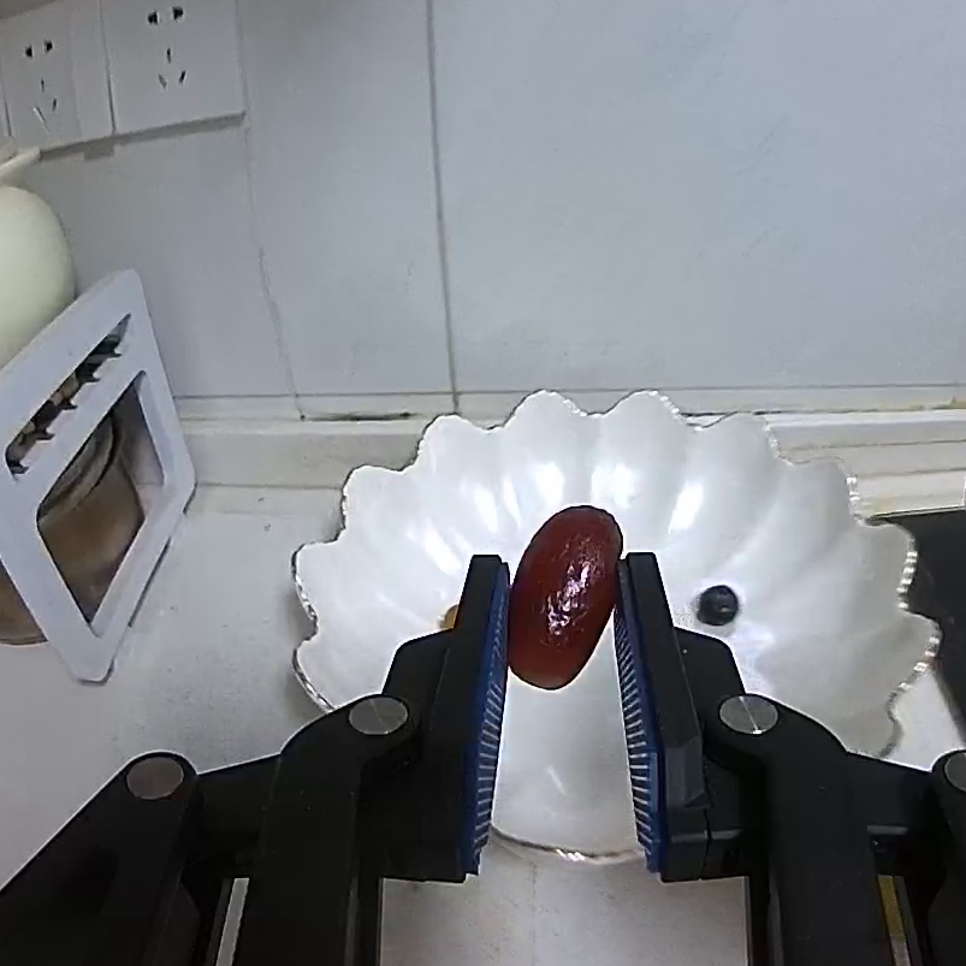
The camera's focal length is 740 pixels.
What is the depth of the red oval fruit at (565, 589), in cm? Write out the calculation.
Actual span ≈ 3.2 cm
Edges: (533, 685), (593, 507)
Span in pixels = √((593 − 533)² + (685 − 507)²) = 188 px
Depth = focal length × actual span ÷ span in pixels = 740 × 3.2 ÷ 188 = 12.6 cm
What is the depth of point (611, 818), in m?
0.262
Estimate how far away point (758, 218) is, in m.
0.402
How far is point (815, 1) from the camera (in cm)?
33.8
